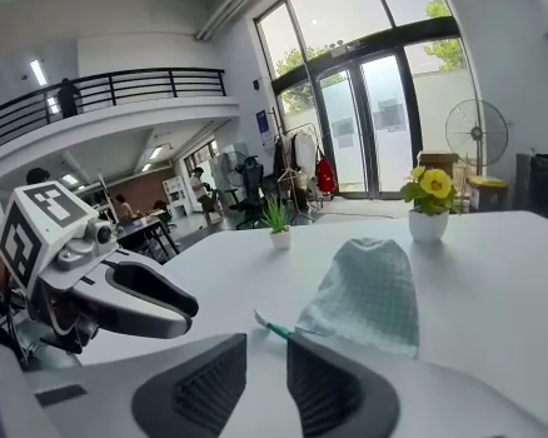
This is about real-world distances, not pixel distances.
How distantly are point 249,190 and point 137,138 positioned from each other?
3.06m

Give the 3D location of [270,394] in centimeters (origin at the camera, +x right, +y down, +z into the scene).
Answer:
(-0.2, 17.8, 14.4)

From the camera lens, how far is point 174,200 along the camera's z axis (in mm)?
4899

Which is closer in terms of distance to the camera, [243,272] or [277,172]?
[243,272]

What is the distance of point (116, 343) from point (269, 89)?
14.673 feet

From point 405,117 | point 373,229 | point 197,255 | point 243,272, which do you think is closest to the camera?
point 243,272

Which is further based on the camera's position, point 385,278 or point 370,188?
point 370,188

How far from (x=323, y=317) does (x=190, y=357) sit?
0.598 feet

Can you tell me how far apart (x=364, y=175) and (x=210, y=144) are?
4040 mm

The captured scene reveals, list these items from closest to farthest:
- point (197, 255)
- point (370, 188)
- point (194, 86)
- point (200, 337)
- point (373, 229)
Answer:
point (200, 337)
point (373, 229)
point (197, 255)
point (370, 188)
point (194, 86)

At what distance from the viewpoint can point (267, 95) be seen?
3547mm

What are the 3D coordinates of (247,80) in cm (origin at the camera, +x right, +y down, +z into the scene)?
(-56.0, -305.9, 369.5)

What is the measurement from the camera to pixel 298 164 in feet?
11.18

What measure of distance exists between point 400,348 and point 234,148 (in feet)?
15.69

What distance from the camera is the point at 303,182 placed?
3476mm

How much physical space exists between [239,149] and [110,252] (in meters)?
4.64

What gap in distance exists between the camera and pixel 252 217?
130.53 inches

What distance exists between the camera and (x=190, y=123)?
4068 millimetres

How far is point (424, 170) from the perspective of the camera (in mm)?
312

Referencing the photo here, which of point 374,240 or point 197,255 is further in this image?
point 197,255

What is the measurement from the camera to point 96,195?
2.79 m

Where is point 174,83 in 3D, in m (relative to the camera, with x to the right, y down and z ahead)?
(-2.070, -2.961, 3.328)

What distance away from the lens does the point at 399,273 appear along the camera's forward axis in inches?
8.25
